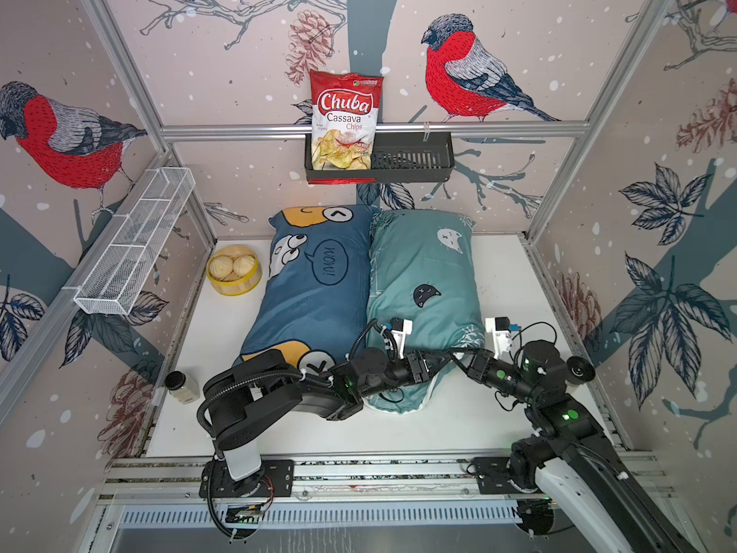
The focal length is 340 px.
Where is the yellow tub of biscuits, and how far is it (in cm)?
(232, 270), 108.6 cm
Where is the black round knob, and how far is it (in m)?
(577, 370), 0.789 m
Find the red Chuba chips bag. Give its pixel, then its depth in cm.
(346, 108), 84.2 cm
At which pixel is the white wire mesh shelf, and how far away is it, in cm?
(106, 289), 70.6 cm
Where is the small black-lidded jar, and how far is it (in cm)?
(175, 379), 80.0 cm
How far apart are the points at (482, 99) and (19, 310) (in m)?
1.114
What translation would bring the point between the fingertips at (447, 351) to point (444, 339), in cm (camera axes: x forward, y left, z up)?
4.6, -0.6, 1.7
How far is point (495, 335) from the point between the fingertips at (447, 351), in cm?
11.0
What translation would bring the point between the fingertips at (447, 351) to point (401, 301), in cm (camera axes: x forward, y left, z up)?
12.3, 8.6, 10.0
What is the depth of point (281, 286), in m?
0.933
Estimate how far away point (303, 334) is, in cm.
84.2
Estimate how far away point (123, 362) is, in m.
0.822
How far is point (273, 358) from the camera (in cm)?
51.1
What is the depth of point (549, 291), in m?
1.117
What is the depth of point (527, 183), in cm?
110.6
